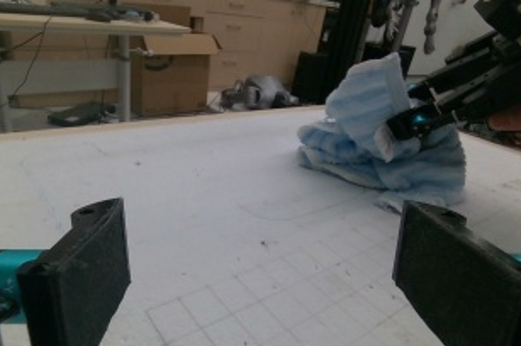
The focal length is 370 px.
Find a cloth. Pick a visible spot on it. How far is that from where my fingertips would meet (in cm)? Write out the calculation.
Where the fingertips would meet: pixel (257, 227), depth ~ 11.4 cm
Cloth: pixel (414, 167), depth ~ 34.9 cm
Ahead = object depth - fingertip depth = 34.9 - 11.4 = 23.5 cm
Right of the fingertips ~ 17.0 cm
Down from the fingertips ~ -4.2 cm
Distance = sqrt(ahead**2 + right**2 + down**2) = sqrt(23.5**2 + 17.0**2 + (-4.2)**2) = 29.3 cm
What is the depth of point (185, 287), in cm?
21.4
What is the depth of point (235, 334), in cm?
18.8
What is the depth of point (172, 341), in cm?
18.0
